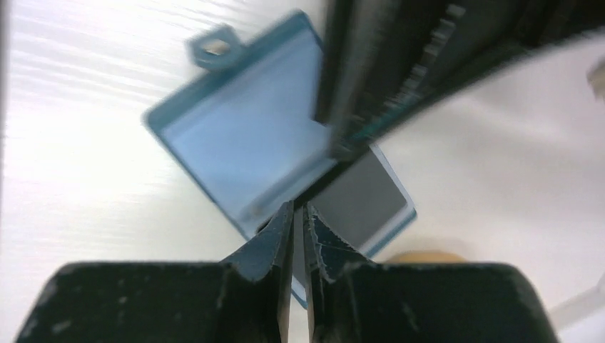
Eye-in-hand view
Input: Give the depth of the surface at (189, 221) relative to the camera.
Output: 0.175m
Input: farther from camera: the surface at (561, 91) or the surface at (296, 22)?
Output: The surface at (561, 91)
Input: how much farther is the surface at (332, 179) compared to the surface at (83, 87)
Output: 0.044m
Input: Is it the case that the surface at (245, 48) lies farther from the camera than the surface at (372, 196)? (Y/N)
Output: N
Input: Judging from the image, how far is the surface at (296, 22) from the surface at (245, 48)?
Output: 0.032m
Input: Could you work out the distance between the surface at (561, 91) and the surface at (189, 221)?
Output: 0.300m
